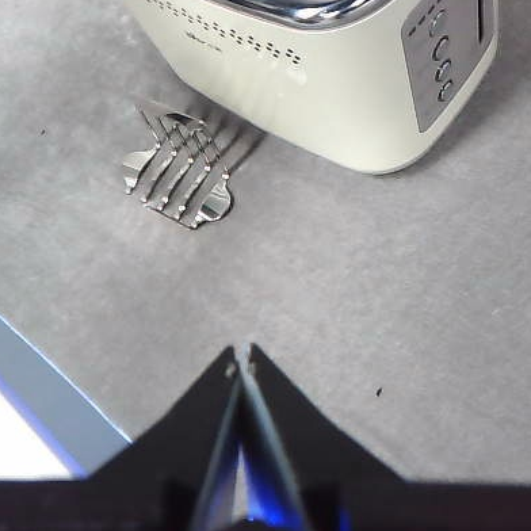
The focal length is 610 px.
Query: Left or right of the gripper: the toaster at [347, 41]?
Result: right
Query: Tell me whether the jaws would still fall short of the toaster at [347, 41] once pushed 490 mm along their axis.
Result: no
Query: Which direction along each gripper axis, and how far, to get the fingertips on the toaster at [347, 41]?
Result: right by 51 mm / up by 56 mm / forward by 210 mm
